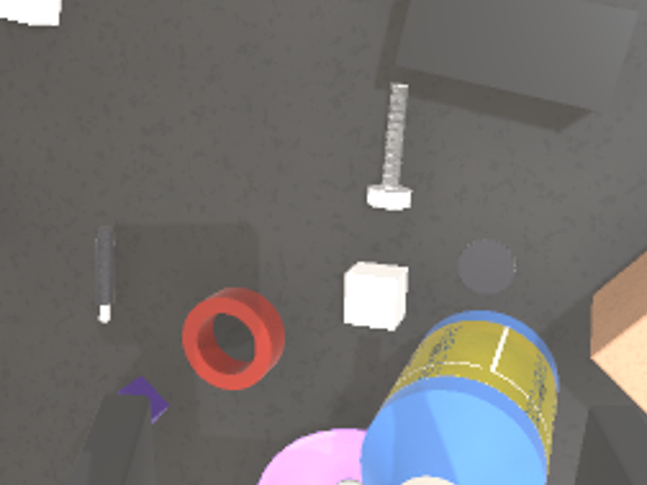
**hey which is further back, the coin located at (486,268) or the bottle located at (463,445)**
The coin is more distant.

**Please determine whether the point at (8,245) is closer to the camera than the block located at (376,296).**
No.

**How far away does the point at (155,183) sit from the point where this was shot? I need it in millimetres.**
The point at (155,183) sits about 416 millimetres away.

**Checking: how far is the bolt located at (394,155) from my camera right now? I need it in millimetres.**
362 millimetres or so.

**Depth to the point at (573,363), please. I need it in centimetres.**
Somewhere near 37.0 centimetres.

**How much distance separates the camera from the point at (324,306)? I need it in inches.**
Close to 15.8 inches.

